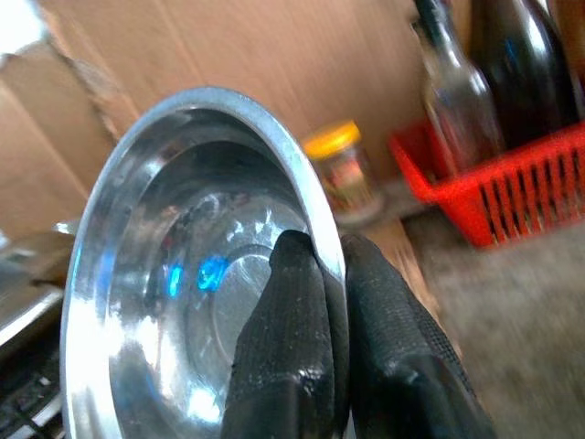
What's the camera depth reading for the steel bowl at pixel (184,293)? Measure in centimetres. It's about 18 cm away.
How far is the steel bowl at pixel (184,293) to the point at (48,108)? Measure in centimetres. Roughly 52 cm.
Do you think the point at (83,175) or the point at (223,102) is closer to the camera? The point at (223,102) sits closer.
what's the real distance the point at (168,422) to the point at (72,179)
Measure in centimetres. Roughly 54 cm.
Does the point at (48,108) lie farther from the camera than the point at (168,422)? yes
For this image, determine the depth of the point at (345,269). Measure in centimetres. 8 cm.
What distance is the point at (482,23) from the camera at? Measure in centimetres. The camera is 31 cm from the point at (482,23).
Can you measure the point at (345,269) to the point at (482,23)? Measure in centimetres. I'd say 32 cm.
